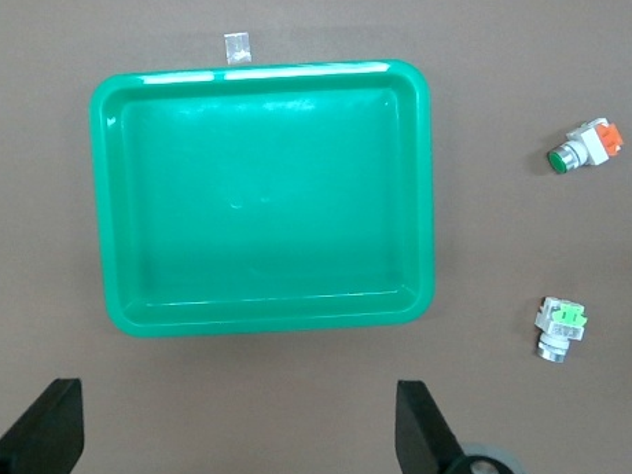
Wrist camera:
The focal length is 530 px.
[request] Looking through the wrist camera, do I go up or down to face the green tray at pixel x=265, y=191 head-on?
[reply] up
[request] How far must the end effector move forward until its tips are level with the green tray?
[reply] 39.0 cm
